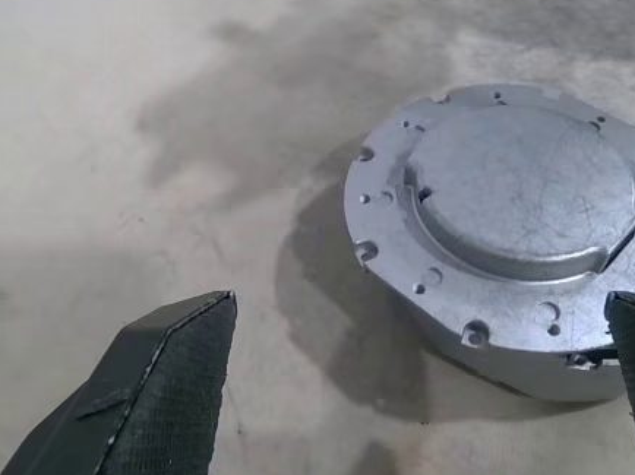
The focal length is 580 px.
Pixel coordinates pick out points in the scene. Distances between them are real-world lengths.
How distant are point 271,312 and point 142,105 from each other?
3.86 inches

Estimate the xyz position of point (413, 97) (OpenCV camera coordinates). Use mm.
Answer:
(35, -51, 211)

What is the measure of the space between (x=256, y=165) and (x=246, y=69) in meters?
0.05

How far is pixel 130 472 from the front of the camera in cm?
6.5

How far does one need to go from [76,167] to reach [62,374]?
75 millimetres

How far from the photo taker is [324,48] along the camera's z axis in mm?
231

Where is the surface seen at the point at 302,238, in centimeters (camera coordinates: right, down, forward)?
(-0.4, 0.1, 18.2)

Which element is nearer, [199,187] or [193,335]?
[193,335]

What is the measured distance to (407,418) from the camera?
5.72 inches

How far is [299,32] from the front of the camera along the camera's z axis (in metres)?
0.24

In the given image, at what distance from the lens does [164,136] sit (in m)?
0.21

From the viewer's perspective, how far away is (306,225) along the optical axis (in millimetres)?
185

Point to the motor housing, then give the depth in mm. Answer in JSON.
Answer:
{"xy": [547, 354], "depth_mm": 123}

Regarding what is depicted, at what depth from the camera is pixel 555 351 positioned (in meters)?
0.12

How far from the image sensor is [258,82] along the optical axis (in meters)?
0.22

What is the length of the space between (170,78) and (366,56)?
75mm

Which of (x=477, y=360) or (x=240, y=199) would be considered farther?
(x=240, y=199)

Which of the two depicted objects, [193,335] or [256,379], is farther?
[256,379]
